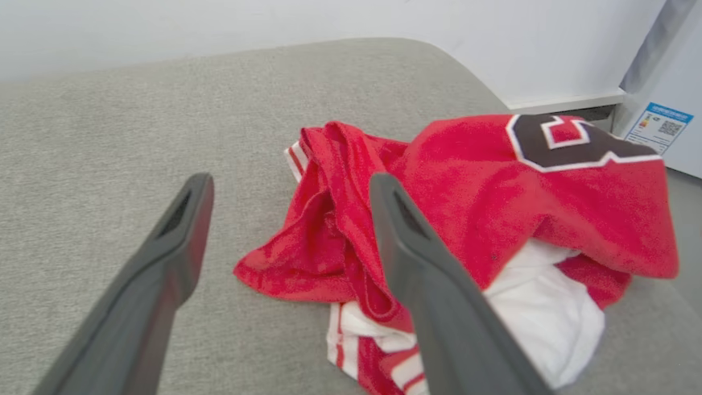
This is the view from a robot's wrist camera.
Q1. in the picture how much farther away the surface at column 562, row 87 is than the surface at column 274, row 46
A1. 24.2 cm

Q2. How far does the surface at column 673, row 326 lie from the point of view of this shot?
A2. 24.1 cm

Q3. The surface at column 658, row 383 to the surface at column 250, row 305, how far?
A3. 20.7 cm

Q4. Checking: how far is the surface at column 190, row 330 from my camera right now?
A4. 19.7 cm

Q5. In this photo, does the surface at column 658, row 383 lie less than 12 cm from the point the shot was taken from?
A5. No

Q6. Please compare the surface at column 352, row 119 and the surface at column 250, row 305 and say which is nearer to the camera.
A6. The surface at column 250, row 305

